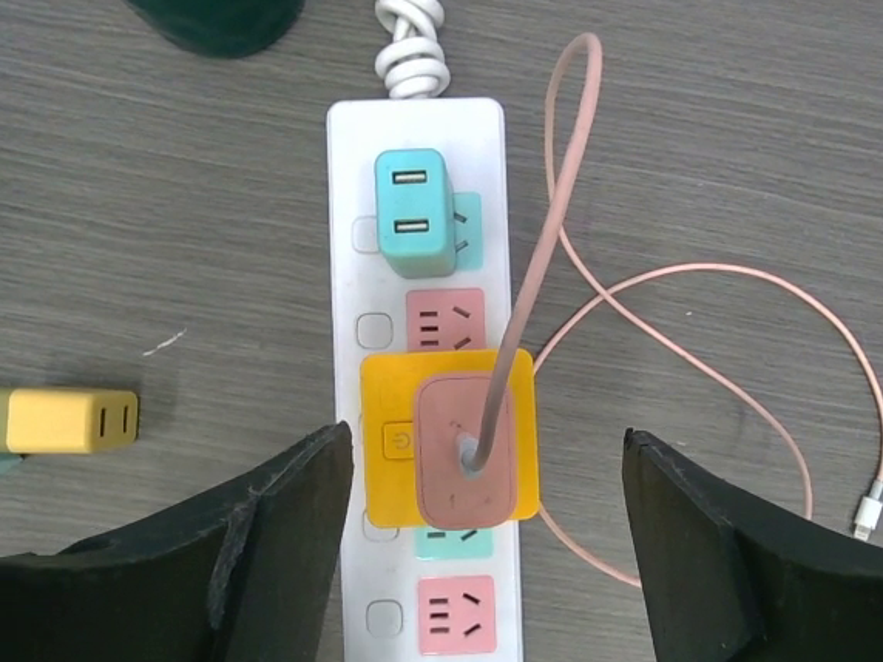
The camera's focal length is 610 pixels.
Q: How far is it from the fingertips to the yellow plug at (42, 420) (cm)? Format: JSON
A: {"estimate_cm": 20.7}
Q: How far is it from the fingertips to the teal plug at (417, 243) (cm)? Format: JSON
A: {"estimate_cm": 9.7}
